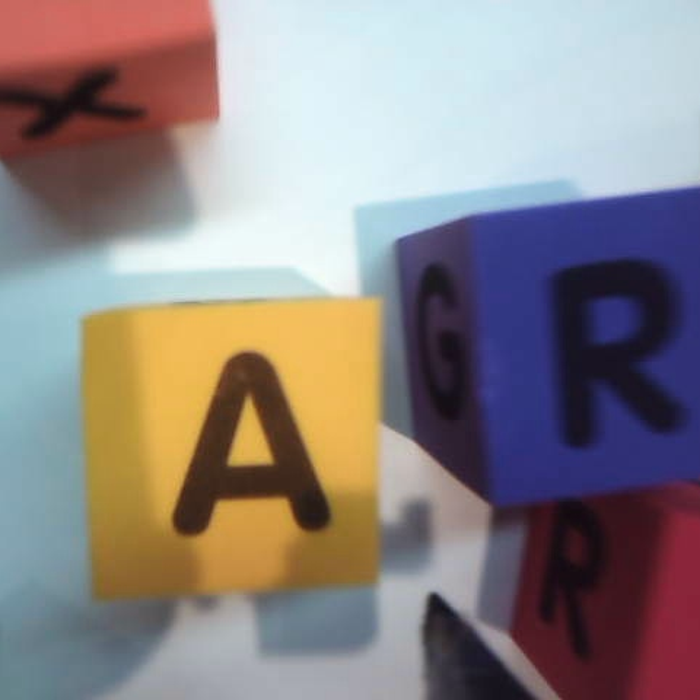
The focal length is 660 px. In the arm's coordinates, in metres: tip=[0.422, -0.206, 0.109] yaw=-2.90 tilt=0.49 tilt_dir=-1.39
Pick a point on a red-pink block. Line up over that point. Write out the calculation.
Red-pink block: pixel (24, 76)
Where the gripper would land: (209, 572)
Error right in the image ≈ -0.029 m
Error up in the image ≈ 0.078 m
Image right, in the arm's axes = (cos(yaw), sin(yaw)) = (cos(-2.90), sin(-2.90)) = (-0.971, -0.239)
Image up, in the arm's axes = (-sin(yaw), cos(yaw)) = (0.239, -0.971)
Move = error right × image right + error up × image up = -0.029 × (-0.971, -0.239) + 0.078 × (0.239, -0.971) = (0.047, -0.069) m
New position = tip + move = (0.422, -0.206) + (0.047, -0.069) = (0.469, -0.275) m
Length of the move = √(0.047² + (-0.069)²) = 0.083 m
Lined up before moving (within 0.02 m)? 0.083 ≥ 0.02, so no
